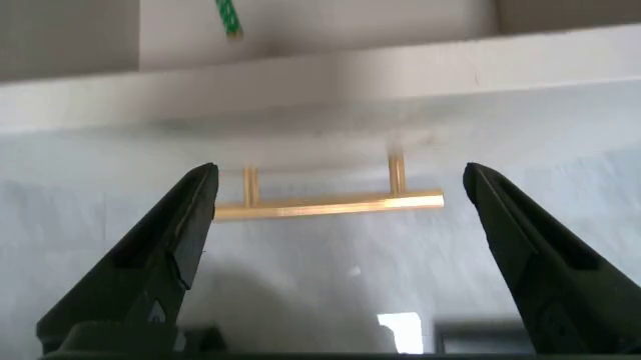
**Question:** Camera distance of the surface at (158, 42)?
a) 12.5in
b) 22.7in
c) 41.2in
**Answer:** a

